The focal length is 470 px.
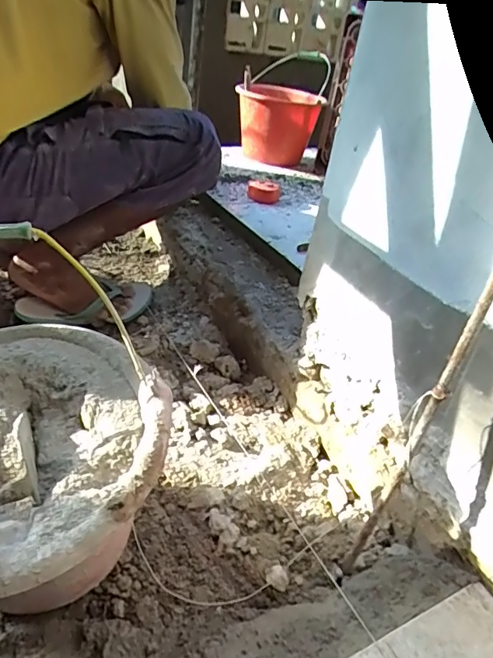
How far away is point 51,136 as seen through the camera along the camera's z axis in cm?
77.4

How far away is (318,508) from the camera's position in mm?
646

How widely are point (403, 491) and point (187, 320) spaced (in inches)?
22.13

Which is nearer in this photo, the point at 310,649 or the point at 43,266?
the point at 310,649

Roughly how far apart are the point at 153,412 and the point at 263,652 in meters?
0.24

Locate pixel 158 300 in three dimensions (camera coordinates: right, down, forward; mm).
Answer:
(-195, -63, 1043)

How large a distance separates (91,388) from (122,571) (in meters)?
0.21

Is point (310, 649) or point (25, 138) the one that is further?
point (25, 138)

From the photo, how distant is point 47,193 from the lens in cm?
77.9

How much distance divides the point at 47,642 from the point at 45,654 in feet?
0.03

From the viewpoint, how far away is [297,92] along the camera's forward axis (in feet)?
4.97

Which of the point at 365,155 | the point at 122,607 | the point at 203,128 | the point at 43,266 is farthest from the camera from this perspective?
the point at 43,266

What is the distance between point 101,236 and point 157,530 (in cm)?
53.3

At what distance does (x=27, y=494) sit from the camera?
15.93 inches

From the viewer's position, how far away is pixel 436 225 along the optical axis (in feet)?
1.58

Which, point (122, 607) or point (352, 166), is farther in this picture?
point (352, 166)

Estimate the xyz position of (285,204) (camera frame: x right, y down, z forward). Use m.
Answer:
(0.102, -0.324, 1.223)

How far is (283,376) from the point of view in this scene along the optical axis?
78.2 cm

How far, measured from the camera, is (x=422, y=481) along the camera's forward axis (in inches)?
22.34

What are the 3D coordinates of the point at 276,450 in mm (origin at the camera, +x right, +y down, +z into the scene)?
(44, 178, 691)

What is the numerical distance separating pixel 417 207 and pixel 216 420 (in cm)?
43.0

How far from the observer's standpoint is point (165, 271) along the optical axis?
1130 mm

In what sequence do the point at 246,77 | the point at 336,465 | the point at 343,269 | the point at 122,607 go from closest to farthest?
the point at 122,607
the point at 343,269
the point at 336,465
the point at 246,77
